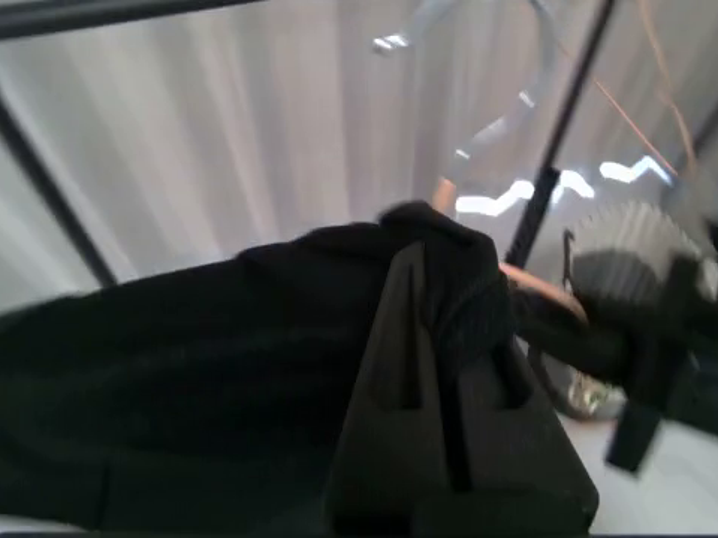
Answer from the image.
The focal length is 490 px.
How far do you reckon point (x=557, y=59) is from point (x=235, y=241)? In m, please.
1.07

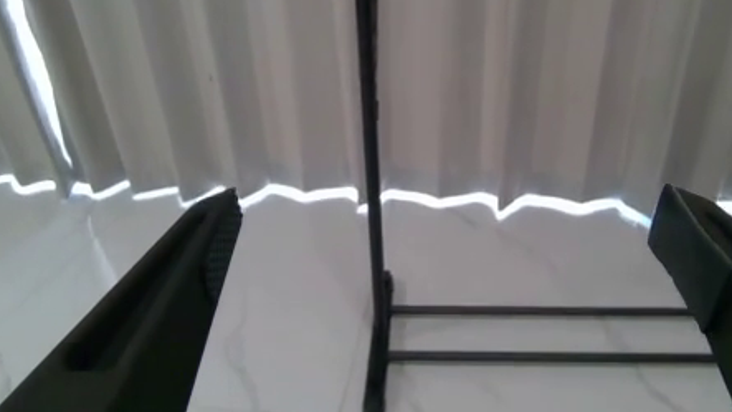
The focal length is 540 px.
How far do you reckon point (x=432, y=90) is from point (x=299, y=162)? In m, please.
0.44

